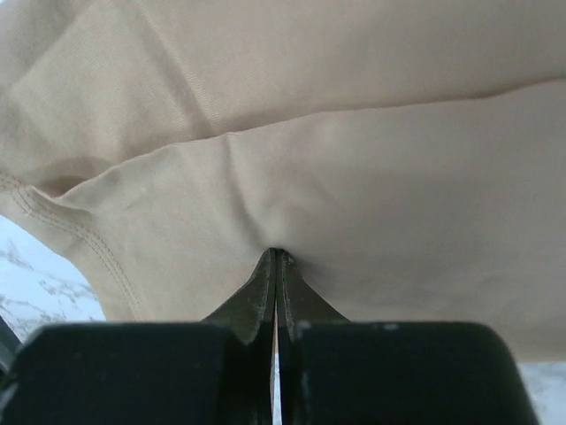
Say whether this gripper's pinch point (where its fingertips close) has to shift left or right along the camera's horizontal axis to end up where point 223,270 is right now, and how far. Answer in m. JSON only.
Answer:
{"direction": "left", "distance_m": 0.027}

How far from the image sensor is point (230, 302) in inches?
3.66

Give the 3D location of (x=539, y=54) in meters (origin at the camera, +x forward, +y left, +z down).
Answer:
(0.097, -0.073, -0.045)

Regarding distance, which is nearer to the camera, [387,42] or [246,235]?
[387,42]

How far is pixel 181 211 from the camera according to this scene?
0.493 feet

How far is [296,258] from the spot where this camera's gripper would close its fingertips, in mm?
9

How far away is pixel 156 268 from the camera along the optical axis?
0.180 metres

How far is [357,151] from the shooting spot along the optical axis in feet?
0.397

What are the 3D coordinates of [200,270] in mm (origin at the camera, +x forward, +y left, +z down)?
(174, 41, 29)

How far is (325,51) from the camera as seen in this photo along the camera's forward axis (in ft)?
0.359

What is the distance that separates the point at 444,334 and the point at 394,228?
10.6cm

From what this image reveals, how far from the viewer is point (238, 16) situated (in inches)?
4.30

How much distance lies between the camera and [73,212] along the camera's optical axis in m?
0.165

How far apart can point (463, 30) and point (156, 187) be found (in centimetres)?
12.3

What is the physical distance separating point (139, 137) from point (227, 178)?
0.040 m

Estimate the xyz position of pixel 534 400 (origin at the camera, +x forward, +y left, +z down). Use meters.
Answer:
(0.182, -0.135, 0.100)

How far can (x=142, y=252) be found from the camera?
0.175 metres

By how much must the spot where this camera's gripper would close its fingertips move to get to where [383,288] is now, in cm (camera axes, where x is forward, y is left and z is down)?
(0.4, -4.7, 1.2)

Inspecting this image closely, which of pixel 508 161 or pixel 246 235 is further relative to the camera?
pixel 246 235

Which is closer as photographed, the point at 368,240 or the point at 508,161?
the point at 508,161

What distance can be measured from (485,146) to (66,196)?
0.171m

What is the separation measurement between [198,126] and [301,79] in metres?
0.043

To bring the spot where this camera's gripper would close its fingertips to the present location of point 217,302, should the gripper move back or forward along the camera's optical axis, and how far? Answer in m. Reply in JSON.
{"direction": "forward", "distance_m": 0.038}

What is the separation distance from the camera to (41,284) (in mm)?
214

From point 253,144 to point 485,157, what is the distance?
0.079 metres
